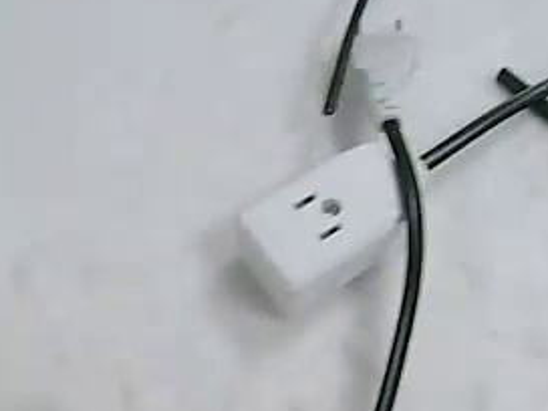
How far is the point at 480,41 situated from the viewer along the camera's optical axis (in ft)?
0.998

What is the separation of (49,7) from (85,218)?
0.089 m

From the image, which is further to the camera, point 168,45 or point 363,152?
point 168,45

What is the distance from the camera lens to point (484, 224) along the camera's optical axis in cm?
26.9

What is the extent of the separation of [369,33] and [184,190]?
0.080 metres

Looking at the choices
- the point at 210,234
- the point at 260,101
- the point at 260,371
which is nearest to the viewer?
the point at 260,371

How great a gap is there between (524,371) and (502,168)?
2.59 inches

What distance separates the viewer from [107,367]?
0.833 feet

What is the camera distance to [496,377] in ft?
0.801

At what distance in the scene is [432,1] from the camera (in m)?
0.314

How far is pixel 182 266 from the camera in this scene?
26.9 cm

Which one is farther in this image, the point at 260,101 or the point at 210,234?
the point at 260,101

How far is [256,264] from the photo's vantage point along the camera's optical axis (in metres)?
0.252

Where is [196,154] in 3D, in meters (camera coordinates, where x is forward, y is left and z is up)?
(0.290, 0.024, 0.016)

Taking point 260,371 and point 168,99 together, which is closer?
point 260,371

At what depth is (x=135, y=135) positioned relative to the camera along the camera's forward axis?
29.5 centimetres

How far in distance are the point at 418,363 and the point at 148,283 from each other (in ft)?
0.269

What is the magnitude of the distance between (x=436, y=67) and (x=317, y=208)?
3.01 inches

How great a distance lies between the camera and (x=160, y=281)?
0.877ft

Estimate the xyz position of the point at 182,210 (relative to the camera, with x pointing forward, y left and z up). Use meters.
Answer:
(0.280, 0.028, -0.002)

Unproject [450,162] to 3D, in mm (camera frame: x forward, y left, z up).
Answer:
(281, -54, 13)

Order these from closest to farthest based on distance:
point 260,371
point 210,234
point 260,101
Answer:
point 260,371 < point 210,234 < point 260,101
